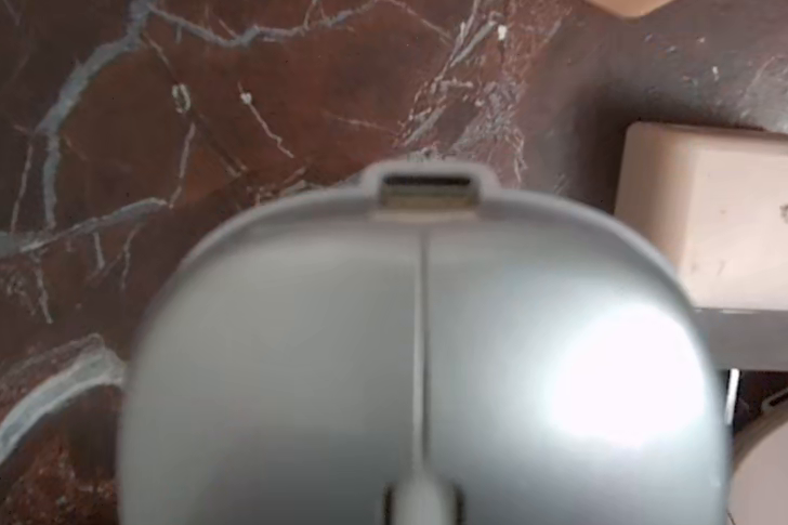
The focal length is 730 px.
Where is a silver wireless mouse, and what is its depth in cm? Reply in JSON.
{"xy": [422, 453], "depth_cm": 5.8}
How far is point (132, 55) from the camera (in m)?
0.147
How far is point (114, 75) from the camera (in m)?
0.147
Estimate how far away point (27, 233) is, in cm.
15.0
